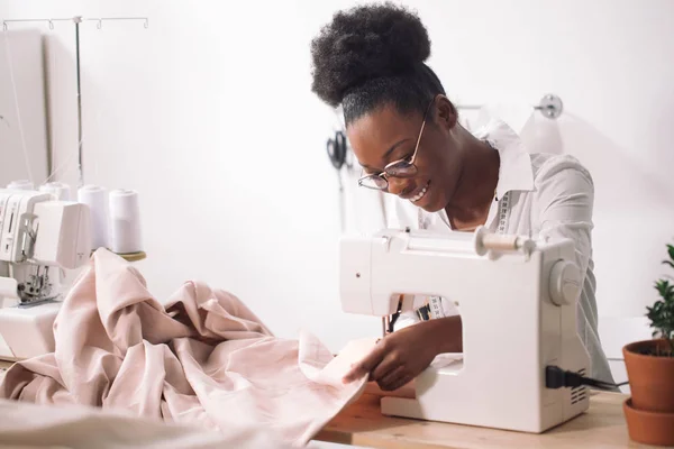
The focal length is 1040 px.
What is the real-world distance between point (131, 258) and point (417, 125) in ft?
5.17

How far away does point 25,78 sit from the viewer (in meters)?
4.86

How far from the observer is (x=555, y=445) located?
1.72 m

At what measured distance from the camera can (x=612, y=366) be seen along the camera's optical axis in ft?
10.8

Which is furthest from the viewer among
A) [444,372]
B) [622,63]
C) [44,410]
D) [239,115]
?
[239,115]

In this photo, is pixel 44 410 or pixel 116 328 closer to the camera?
pixel 44 410

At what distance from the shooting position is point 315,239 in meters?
4.49

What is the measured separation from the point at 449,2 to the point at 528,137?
2.03 ft

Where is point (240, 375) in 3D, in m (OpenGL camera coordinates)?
(-0.19, -0.30, -2.04)

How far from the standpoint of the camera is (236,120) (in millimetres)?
4594

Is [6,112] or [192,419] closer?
[192,419]

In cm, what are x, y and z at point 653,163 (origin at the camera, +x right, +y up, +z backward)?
(116, 22, -379)

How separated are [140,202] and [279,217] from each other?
74 centimetres

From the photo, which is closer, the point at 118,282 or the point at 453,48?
the point at 118,282

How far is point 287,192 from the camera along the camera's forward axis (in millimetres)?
4527

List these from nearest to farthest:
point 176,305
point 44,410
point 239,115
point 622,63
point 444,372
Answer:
1. point 44,410
2. point 444,372
3. point 176,305
4. point 622,63
5. point 239,115

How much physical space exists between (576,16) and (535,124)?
42cm

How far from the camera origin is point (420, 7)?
4.12 metres

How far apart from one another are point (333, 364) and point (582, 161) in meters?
2.21

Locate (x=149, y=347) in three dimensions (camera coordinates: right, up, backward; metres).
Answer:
(-0.37, -0.25, -2.08)

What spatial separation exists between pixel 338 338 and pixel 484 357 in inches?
107

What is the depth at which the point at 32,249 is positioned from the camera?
2.55 meters

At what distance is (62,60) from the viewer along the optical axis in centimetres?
495
